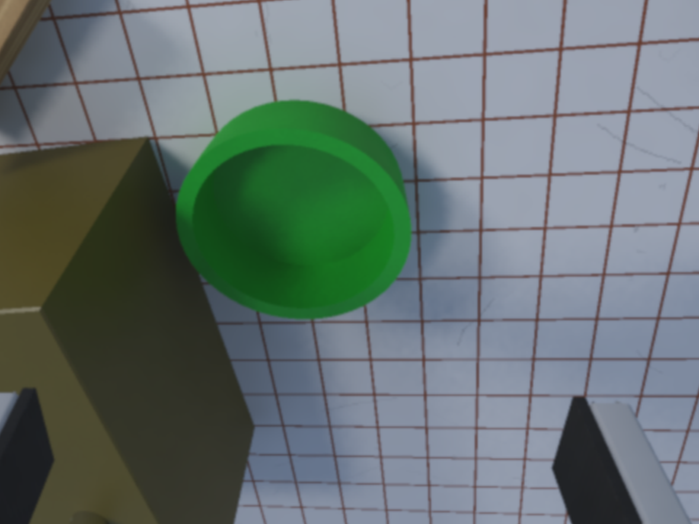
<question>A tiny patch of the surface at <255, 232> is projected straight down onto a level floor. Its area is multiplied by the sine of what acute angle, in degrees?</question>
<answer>90</answer>
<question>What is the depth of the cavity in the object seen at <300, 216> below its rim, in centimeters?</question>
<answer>1.6</answer>
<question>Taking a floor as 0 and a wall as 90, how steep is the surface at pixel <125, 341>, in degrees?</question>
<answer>90</answer>
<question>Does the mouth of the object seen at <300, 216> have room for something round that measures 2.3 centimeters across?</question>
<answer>Yes.</answer>
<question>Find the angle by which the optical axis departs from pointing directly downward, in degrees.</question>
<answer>39</answer>
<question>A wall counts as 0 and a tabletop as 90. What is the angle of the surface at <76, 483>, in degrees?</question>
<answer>90</answer>
